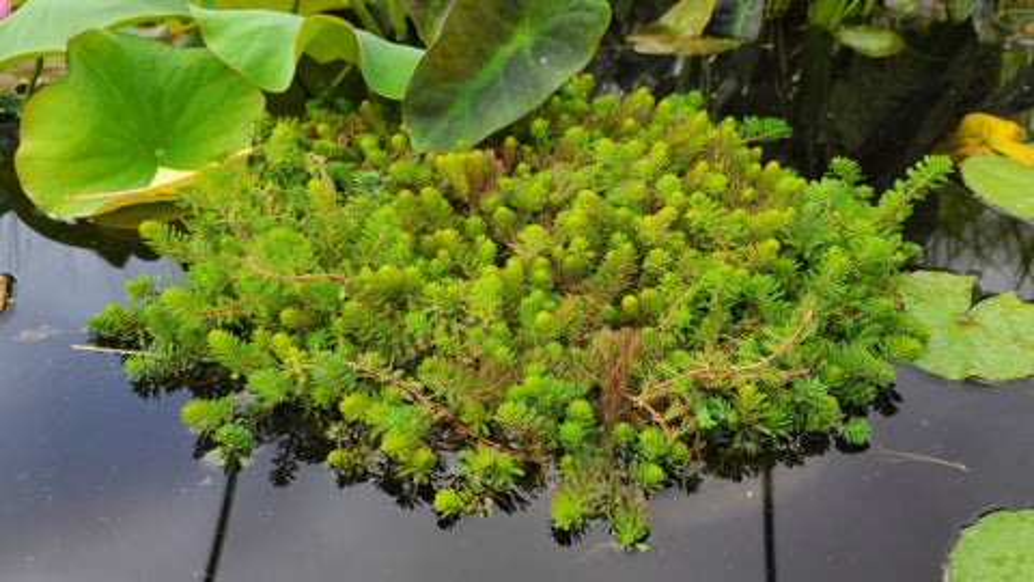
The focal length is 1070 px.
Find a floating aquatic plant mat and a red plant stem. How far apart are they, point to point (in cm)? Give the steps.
Floating aquatic plant mat: pixel (524, 305), depth ≈ 95.6 cm
Red plant stem: pixel (438, 410), depth ≈ 92.3 cm
Offset across the image ≈ 11.8 cm
Depth offset = 95.6 - 92.3 = 3.3 cm
Distance = √(offset across the image² + depth offset²) = √(11.8² + 3.3²) = 12.3 cm
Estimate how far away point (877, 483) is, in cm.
95.2
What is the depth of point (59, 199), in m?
1.21
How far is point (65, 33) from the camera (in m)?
1.23
